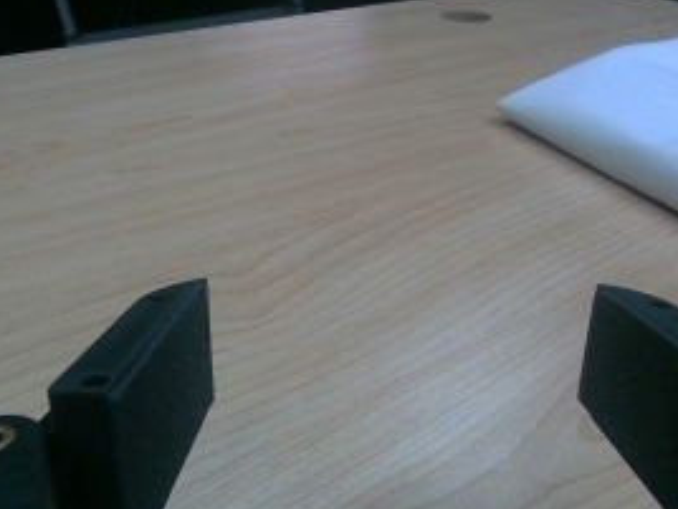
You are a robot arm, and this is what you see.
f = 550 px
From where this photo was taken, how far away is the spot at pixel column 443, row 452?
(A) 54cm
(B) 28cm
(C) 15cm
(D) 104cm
C
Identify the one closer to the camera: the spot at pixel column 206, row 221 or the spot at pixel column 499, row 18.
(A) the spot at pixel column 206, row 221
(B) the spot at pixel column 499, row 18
A
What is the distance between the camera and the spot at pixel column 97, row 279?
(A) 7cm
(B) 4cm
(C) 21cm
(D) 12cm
C
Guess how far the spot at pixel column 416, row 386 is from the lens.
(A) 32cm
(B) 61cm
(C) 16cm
C
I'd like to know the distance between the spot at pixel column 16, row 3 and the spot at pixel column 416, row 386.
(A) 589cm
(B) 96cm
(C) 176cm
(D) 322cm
C
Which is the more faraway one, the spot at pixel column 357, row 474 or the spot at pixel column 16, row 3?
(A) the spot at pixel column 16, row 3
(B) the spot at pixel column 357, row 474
A
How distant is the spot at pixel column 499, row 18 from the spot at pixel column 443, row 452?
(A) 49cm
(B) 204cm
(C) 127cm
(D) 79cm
A
